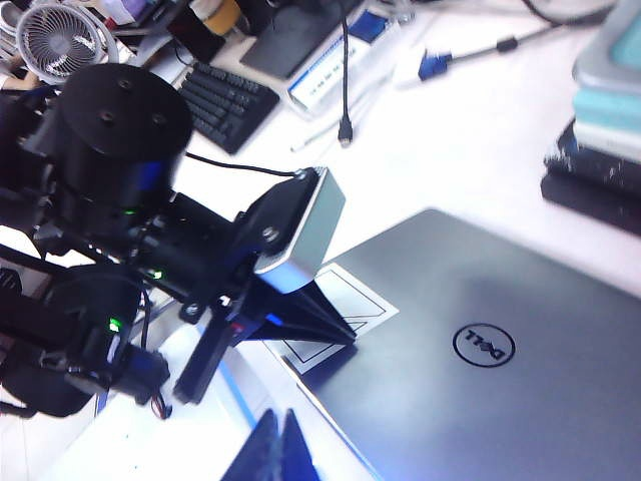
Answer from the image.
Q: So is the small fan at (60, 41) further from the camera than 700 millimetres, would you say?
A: yes
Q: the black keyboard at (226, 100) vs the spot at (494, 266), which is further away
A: the black keyboard at (226, 100)
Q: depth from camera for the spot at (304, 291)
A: 30.7 centimetres
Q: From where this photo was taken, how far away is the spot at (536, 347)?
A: 31.5 centimetres
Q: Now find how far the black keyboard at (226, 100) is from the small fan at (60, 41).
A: 56.6 centimetres
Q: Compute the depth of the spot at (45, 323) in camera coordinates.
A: 47.8 centimetres
